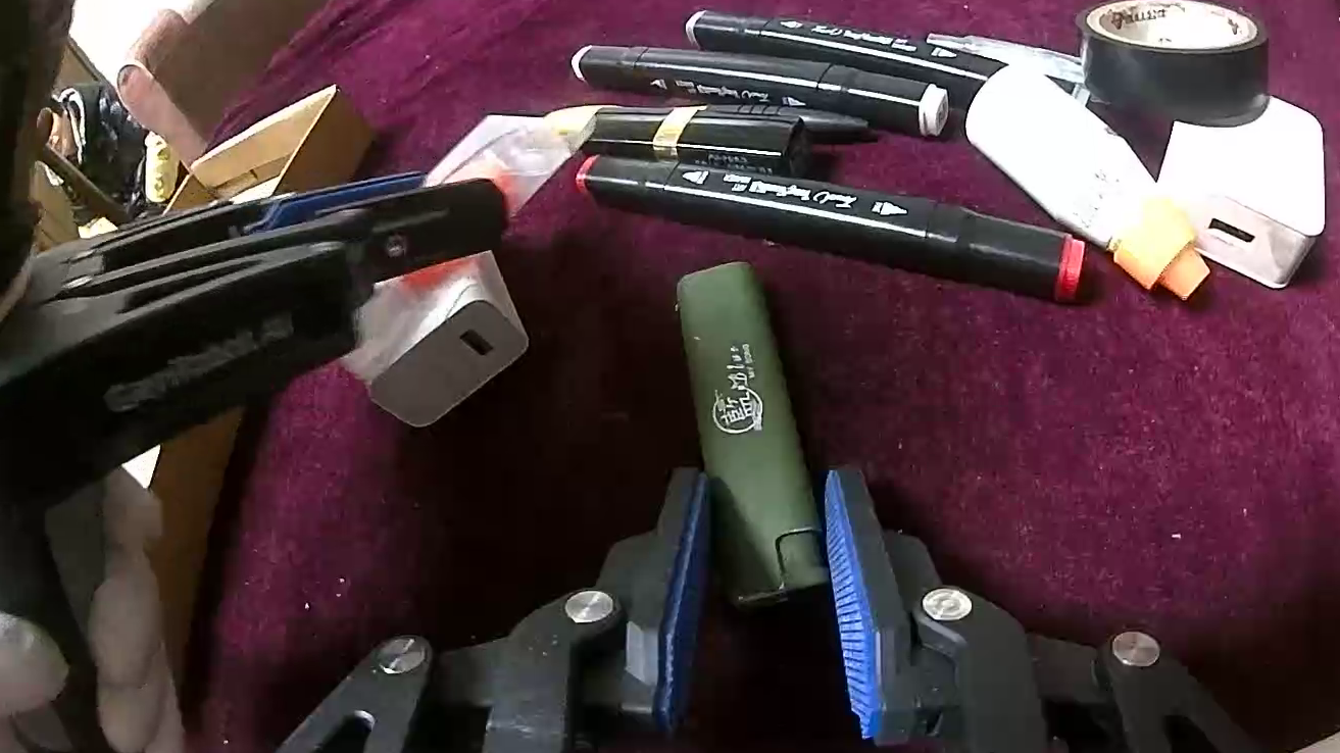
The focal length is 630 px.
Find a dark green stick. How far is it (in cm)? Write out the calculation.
Location: (751, 429)
Endpoints: (699, 441), (795, 426)
Apparent size = √((795 - 699)² + (441 - 426)²) = 97 px
Physical size ≈ 2.0 cm
Distance = focal length · physical size / apparent size = 630 · 2.0 / 97 = 13.0 cm
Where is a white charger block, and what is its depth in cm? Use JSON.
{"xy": [438, 349], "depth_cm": 15.0}
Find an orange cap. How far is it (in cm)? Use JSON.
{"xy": [1160, 245], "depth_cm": 11.8}
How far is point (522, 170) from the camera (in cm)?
16.6
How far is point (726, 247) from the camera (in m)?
0.169
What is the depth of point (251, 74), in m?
1.011
